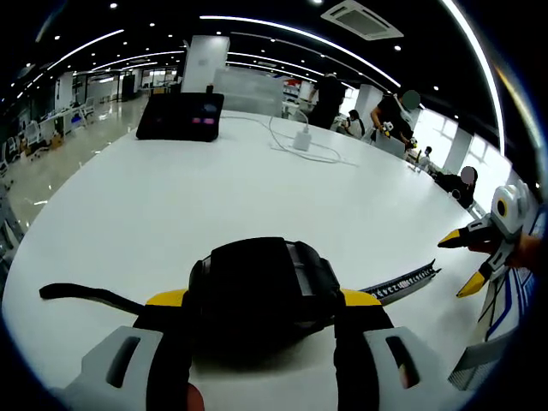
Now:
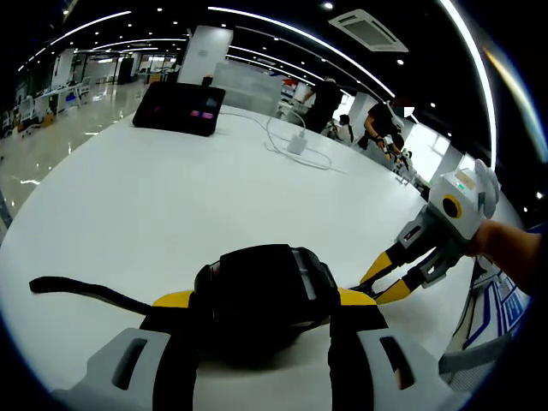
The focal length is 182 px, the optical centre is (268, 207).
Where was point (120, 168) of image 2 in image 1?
[125, 179]
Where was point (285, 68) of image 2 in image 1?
[286, 68]
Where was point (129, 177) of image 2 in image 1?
[134, 187]
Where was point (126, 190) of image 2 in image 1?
[130, 200]
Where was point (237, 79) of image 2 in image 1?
[239, 84]
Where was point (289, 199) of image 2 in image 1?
[296, 195]
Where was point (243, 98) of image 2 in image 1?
[248, 102]
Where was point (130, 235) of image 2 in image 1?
[134, 241]
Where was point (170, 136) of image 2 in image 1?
[174, 145]
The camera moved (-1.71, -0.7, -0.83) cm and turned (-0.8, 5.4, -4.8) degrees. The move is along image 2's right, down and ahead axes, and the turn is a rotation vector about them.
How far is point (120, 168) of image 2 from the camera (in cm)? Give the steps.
In image 1: (125, 179)
Lens distortion: too large to triangulate
Estimated depth ≈ 21.8 cm
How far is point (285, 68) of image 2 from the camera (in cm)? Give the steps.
In image 1: (286, 68)
Lens distortion: too large to triangulate
Estimated depth ≈ 508.3 cm
